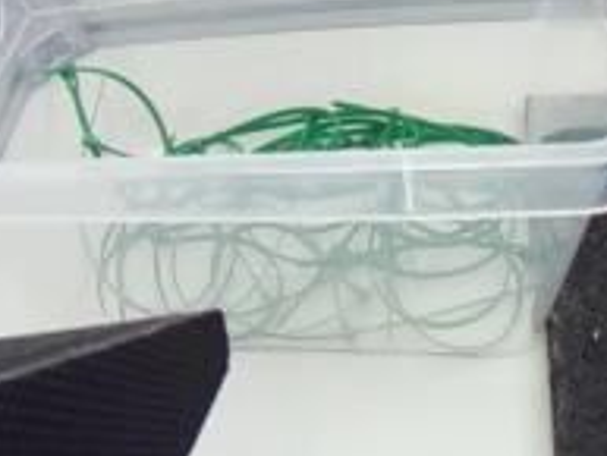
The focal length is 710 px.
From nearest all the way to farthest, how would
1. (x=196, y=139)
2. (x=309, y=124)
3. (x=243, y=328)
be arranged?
(x=243, y=328) → (x=309, y=124) → (x=196, y=139)

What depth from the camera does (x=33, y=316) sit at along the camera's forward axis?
39.1 cm

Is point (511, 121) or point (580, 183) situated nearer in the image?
point (580, 183)

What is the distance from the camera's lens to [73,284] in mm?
394

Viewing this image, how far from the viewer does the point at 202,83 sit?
45.4cm

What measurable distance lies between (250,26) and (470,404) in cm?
28.7

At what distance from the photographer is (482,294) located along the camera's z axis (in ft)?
0.85

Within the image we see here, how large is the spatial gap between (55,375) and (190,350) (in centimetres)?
3.3

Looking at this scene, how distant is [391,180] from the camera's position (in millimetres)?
175

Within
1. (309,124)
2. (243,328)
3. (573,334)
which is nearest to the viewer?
(573,334)

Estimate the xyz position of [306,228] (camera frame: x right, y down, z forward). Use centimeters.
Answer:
(0.1, 0.0, 22.8)

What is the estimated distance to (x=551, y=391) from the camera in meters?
0.30

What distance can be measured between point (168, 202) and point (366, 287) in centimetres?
9.7

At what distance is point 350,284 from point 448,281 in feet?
0.12

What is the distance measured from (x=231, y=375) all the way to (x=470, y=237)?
170mm

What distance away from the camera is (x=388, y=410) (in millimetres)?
318

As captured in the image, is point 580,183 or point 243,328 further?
point 243,328

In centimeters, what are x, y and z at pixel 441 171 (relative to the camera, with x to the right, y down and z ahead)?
(3.4, -1.4, 17.1)

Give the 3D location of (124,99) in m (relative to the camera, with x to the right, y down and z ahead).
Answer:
(-0.121, -0.082, 0.460)

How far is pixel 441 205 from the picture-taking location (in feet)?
0.58

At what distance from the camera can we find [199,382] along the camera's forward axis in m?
0.11

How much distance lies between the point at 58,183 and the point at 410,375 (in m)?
0.19

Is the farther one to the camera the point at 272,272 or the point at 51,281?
the point at 51,281
